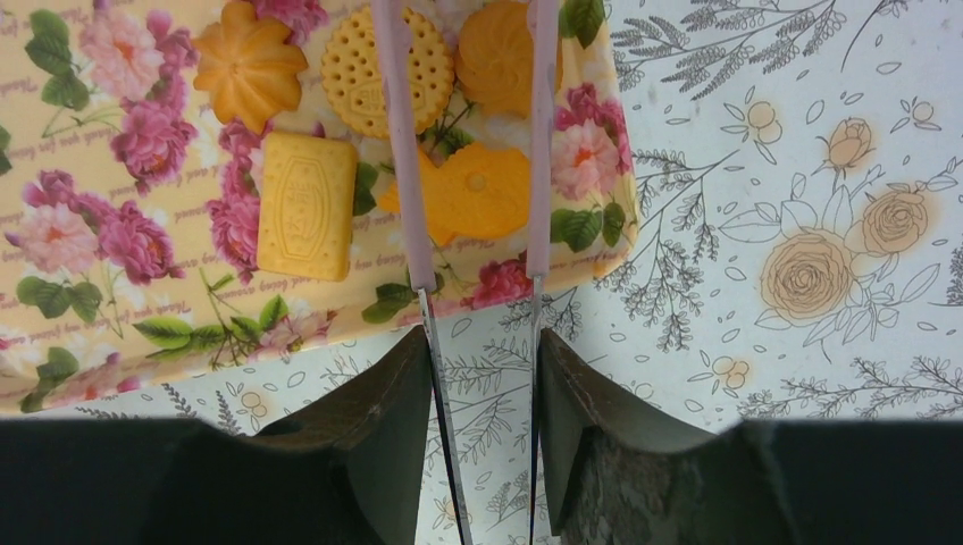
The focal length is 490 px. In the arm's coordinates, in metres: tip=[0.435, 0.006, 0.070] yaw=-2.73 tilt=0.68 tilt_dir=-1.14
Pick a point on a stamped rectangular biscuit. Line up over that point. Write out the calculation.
Stamped rectangular biscuit: at (309, 164)
Going straight down, the gripper lands at: (487, 301)
Offset right in the picture ~ -0.068 m
Offset up in the picture ~ 0.054 m
Picture right, in the arm's axes = (cos(yaw), sin(yaw)) = (cos(-2.73), sin(-2.73)) = (-0.916, -0.400)
Picture up, in the arm's axes = (-sin(yaw), cos(yaw)) = (0.400, -0.916)
Move = offset right * picture right + offset up * picture up = -0.068 * (-0.916, -0.400) + 0.054 * (0.400, -0.916) = (0.084, -0.022) m
Target = tip + move = (0.435, 0.006) + (0.084, -0.022) = (0.519, -0.016) m
Length of the move = sqrt(0.084**2 + (-0.022)**2) = 0.087 m
Lined up before moving (within 0.02 m)? 0.087 >= 0.02, so no
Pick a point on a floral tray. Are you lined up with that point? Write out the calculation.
Floral tray: at (142, 303)
Going straight down, the gripper lands at: (487, 301)
Offset right in the picture ~ -0.150 m
Offset up in the picture ~ -0.004 m
Picture right, in the arm's axes = (cos(yaw), sin(yaw)) = (cos(-2.73), sin(-2.73)) = (-0.916, -0.400)
Picture up, in the arm's axes = (-sin(yaw), cos(yaw)) = (0.400, -0.916)
Move = offset right * picture right + offset up * picture up = -0.150 * (-0.916, -0.400) + (-0.004) * (0.400, -0.916) = (0.136, 0.064) m
Target = tip + move = (0.435, 0.006) + (0.136, 0.064) = (0.571, 0.070) m
Length of the move = sqrt(0.136**2 + 0.064**2) = 0.150 m
Lined up (within 0.02 m)? 0.150 >= 0.02, so no
